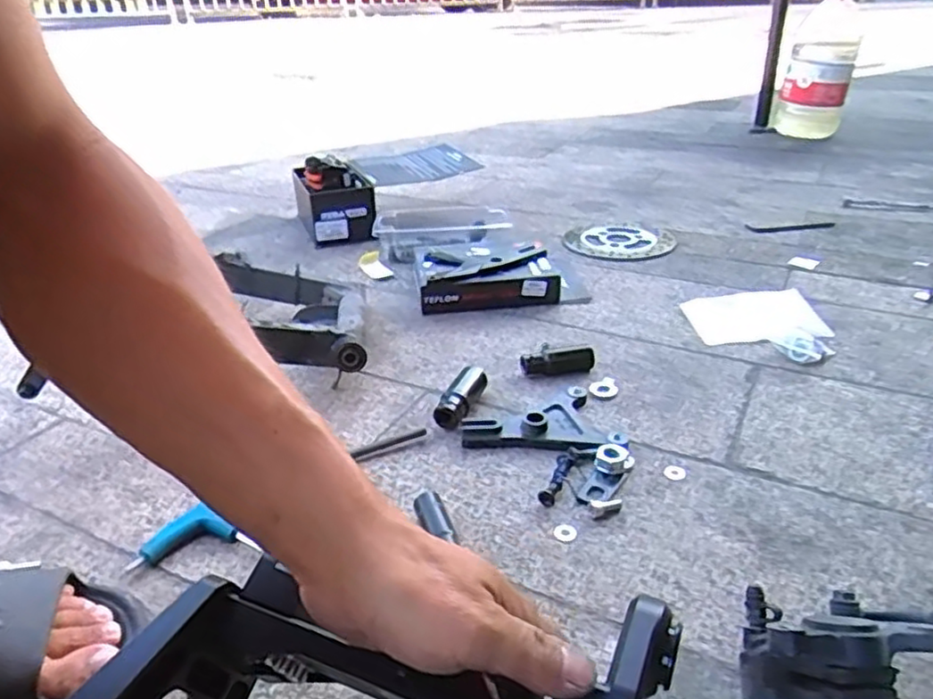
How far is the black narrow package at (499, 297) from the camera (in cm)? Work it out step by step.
Edge pixels: (420, 300), (560, 287)
True size ≈ 17.7 cm
Size in the image = √((560 - 420)² + (300 - 287)²) = 141 px
Focal length ≈ 690 px
Distance = focal length · true size / size in the image = 690 · 17.7 / 141 = 86.6 cm
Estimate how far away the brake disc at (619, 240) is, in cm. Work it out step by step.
Edge pixels: (562, 242), (677, 242)
True size ≈ 18.0 cm
Size in the image = 677 - 562 = 115 px
Distance = focal length · true size / size in the image = 690 · 18.0 / 115 = 108.0 cm
